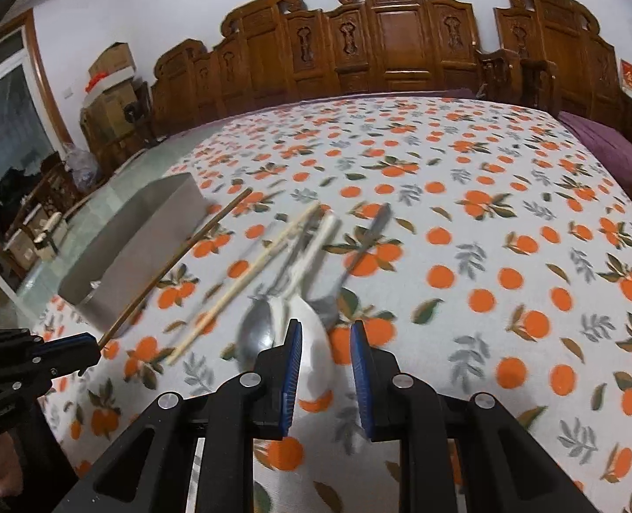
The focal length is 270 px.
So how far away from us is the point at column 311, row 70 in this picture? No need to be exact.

It's about 1.10 metres away.

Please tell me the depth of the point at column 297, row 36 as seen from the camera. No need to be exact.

1.02 metres, roughly.

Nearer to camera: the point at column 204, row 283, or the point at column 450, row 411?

The point at column 450, row 411.

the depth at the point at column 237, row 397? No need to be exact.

Depth: 0.07 metres.

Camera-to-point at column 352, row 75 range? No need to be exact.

It's roughly 1.05 metres from the lens.

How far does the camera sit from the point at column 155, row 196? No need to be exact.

I'd say 0.34 metres.

